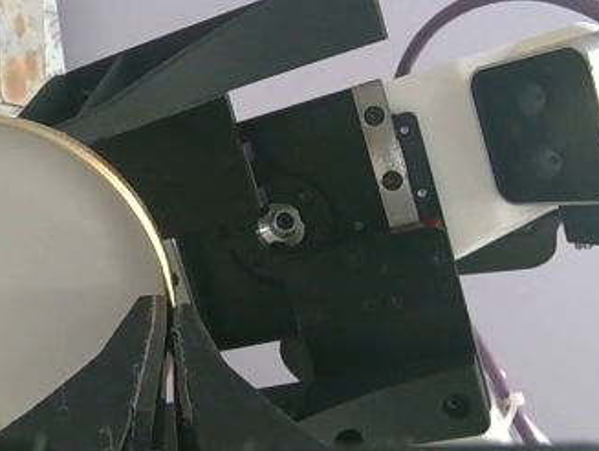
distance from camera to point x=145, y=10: 73.7 centimetres
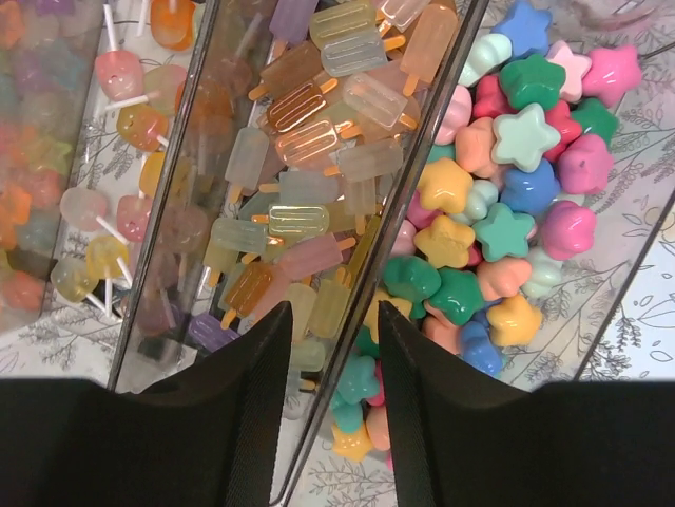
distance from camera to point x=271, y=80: 18.1 centimetres
